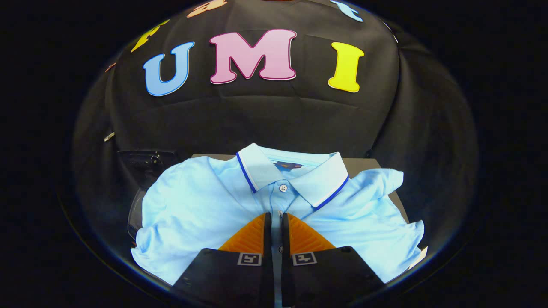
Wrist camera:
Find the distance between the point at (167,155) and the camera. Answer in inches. 11.1 in.
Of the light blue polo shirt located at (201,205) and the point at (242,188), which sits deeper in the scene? The point at (242,188).
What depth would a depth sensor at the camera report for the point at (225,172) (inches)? 8.1 in.
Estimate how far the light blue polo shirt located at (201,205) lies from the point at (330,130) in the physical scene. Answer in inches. 26.0 in.
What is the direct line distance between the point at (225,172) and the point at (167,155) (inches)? 8.8 in.
